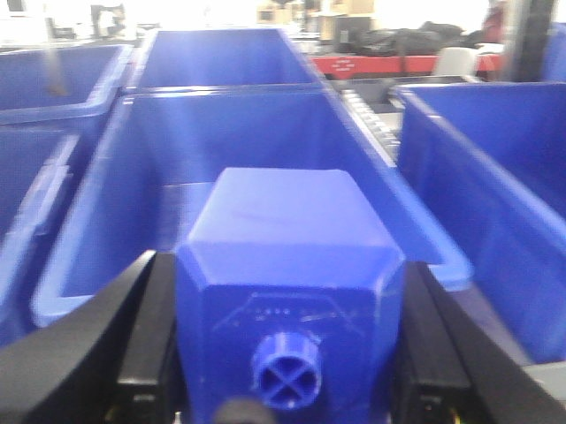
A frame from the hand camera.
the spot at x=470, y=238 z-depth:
58 cm
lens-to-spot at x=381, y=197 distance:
52 cm
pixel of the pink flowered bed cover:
Pink flowered bed cover not found
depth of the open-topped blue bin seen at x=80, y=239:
40 cm
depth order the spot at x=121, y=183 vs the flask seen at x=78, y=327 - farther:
Can't see any flask
